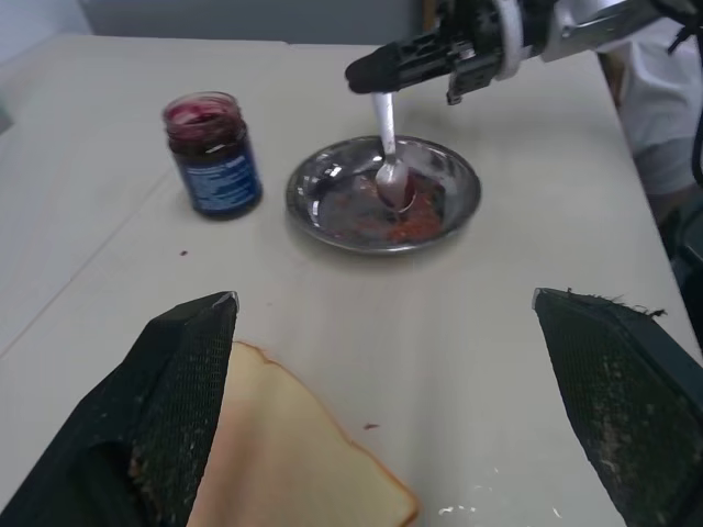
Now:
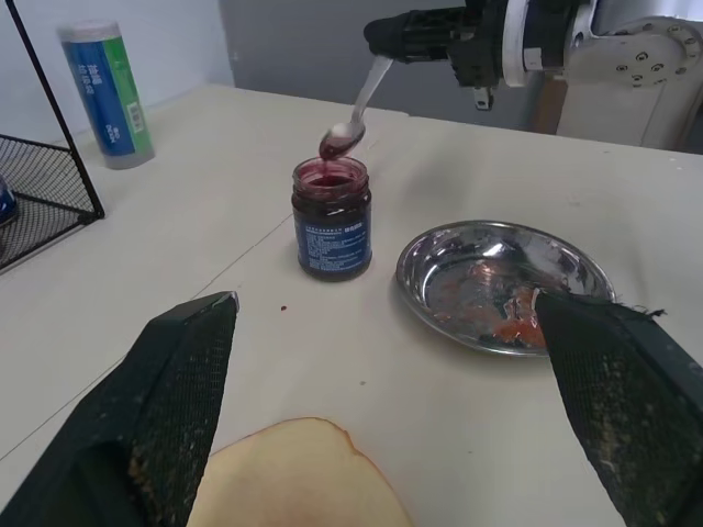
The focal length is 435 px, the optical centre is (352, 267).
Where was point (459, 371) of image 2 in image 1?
[355, 276]
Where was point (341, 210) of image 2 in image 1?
[219, 146]
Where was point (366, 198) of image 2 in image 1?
[242, 130]
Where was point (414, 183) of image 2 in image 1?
[298, 112]
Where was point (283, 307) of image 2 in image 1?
[183, 253]
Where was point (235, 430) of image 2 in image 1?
hidden
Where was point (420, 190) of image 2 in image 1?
[304, 118]
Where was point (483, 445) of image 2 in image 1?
[381, 332]
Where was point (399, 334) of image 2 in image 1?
[297, 254]
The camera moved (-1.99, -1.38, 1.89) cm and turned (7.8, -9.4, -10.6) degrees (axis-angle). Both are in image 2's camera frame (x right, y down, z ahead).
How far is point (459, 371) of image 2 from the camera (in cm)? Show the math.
Match in image 1: (355, 276)
Lens distortion: small
Without the rotation = (355, 276) rotated by (-7.8, 9.4, 10.6) degrees = (420, 343)
Parallax in x = 420 - 459 = -39 px
Pixels from centre = 420 - 352 = 68 px
Depth = (focal length · move right - pixels from centre · move ahead) / parallax = (435 · (-1.99) - 68 · 1.89) / (-39) = (-865.65 - 128.52) / (-39) = -994.17 / (-39) = 25.5 cm
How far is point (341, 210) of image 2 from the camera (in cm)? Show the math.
Match in image 1: (219, 146)
Lens distortion: small
Without the rotation = (219, 146) rotated by (-7.8, 9.4, 10.6) degrees = (314, 196)
Parallax in x = 314 - 341 = -27 px
Pixels from centre = 314 - 352 = -38 px
Depth = (focal length · move right - pixels from centre · move ahead) / parallax = (435 · (-1.99) - (-38) · 1.89) / (-27) = (-865.65 - (-71.82)) / (-27) = -793.83 / (-27) = 29.4 cm
